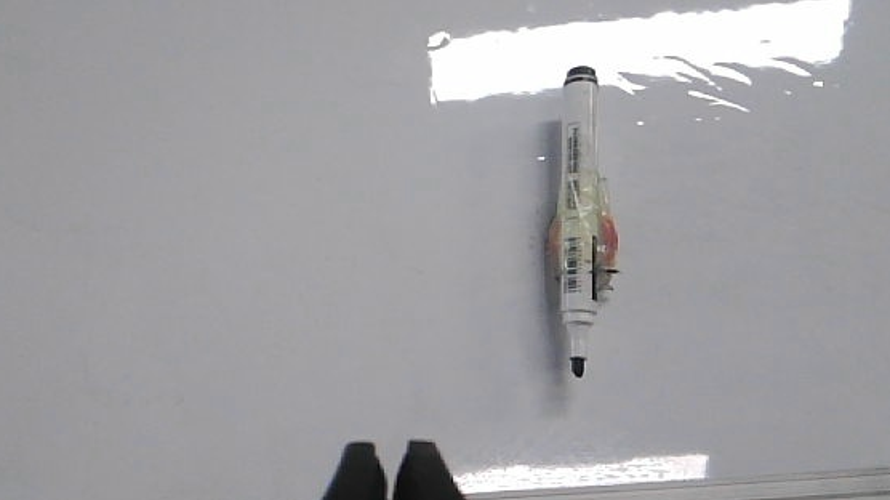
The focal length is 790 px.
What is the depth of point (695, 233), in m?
0.348
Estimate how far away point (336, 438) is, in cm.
32.2
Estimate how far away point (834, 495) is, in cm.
31.5
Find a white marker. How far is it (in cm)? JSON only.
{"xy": [586, 262], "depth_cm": 32.2}
